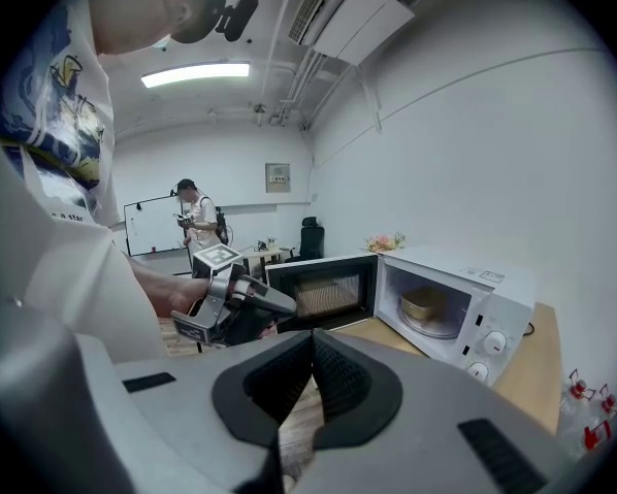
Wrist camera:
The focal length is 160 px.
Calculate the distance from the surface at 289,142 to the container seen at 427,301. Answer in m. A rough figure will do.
3.2 m
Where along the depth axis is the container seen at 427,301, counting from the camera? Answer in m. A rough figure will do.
0.4 m
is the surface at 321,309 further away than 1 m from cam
nope
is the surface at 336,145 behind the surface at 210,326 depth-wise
yep
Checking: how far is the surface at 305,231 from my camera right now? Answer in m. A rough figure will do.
2.8 m
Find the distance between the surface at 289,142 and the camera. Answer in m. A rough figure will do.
2.7 m
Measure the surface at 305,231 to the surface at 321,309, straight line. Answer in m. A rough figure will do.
2.4 m
